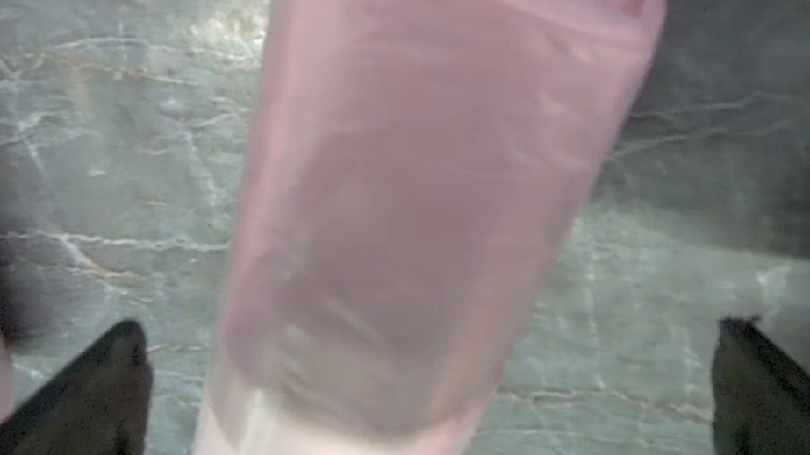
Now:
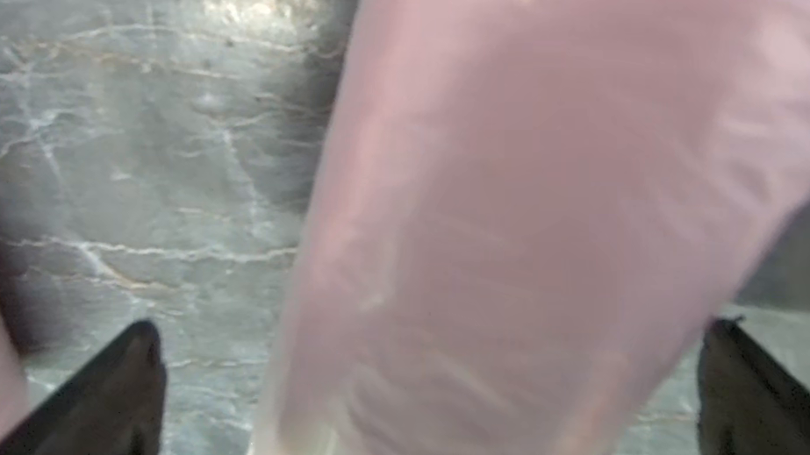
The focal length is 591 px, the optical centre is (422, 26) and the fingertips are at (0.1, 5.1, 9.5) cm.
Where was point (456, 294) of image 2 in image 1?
[351, 273]
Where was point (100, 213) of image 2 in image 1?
[79, 206]
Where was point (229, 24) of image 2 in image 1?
[188, 37]
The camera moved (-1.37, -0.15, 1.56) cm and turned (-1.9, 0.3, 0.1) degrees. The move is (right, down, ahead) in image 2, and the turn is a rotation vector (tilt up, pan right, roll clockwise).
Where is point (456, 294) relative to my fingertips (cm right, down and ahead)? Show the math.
In image 1: (351, 273)
Lens distortion: small
With the camera's turn undone = (351, 273) rotated by (1.9, -0.3, -0.1) degrees = (349, 251)
Disparity in x = 349 - 456 = -107 px
Pixels from centre = 349 - 422 = -73 px
Depth = (focal length · move right - pixels from centre · move ahead) / disparity = (591 · (-1.37) - (-73) · 1.56) / (-107) = (-809.67 - (-113.88)) / (-107) = -695.79 / (-107) = 6.5 cm
Right of the camera = (x - centre x) · depth / focal length = (456 - 422) · 6.5 / 591 = 0.4 cm
Down from the camera = (y - centre y) · depth / focal length = (294 - 26) · 6.5 / 591 = 2.9 cm
Offset = (right, down, depth) - fingertips = (0.4, 2.9, 6.5) - (0.1, 5.1, 9.5) = (0.3, -2.2, -3.0) cm
Would closing now pinch that exact spot? no
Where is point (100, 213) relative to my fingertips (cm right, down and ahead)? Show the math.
In image 1: (79, 206)
Lens distortion: small
With the camera's turn undone = (79, 206) rotated by (1.9, -0.3, -0.1) degrees = (78, 186)
Disparity in y = 186 - 213 = -27 px
Pixels from centre = 186 - 26 = 160 px
Depth = (focal length · move down - pixels from centre · move ahead) / disparity = (591 · (-0.15) - 160 · 1.56) / (-27) = (-88.65 - 249.6) / (-27) = -338.25 / (-27) = 12.5 cm
Right of the camera ≈ -6.8 cm
Down from the camera ≈ 3.7 cm
Offset = (right, down, depth) - fingertips = (-6.8, 3.7, 12.5) - (0.1, 5.1, 9.5) = (-6.9, -1.4, 3.0) cm
Would closing now pinch that exact spot? no
